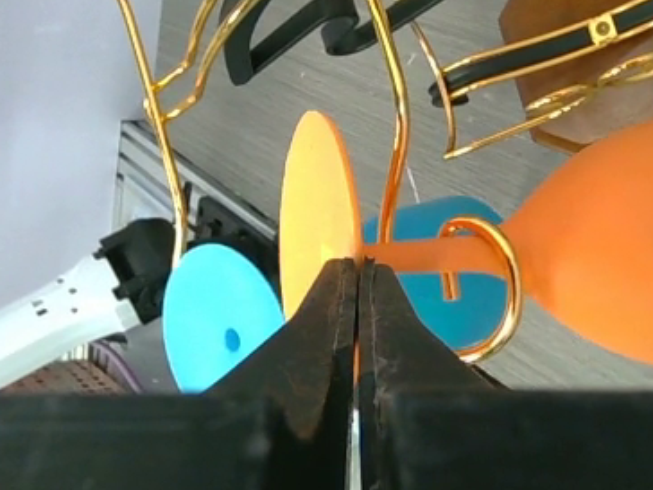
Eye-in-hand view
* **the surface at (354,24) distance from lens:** 27.0 centimeters.
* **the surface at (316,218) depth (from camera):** 17.6 centimeters.
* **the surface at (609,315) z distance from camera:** 17.2 centimeters.
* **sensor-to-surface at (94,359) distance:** 98.8 centimeters.
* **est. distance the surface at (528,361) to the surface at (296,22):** 33.1 centimeters.
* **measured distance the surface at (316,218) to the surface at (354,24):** 12.4 centimeters.
